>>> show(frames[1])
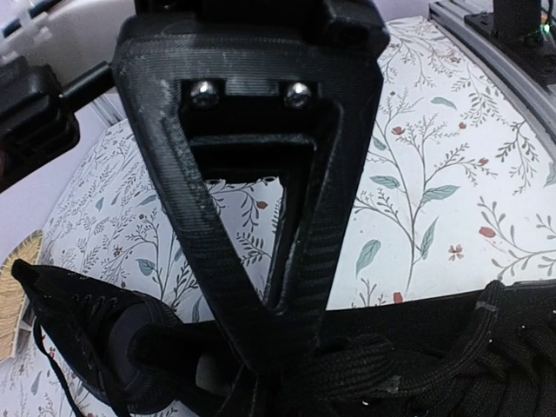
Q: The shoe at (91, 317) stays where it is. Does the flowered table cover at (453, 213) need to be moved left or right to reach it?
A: left
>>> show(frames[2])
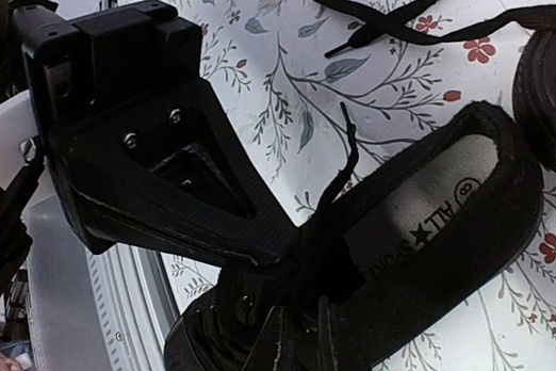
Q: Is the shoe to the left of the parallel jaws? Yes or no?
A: no
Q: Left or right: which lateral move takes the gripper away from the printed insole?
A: left
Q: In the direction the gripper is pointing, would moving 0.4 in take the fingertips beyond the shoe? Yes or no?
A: no
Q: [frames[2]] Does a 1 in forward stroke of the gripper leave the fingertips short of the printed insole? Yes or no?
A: yes
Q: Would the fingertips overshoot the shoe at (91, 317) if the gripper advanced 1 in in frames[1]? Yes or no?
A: no
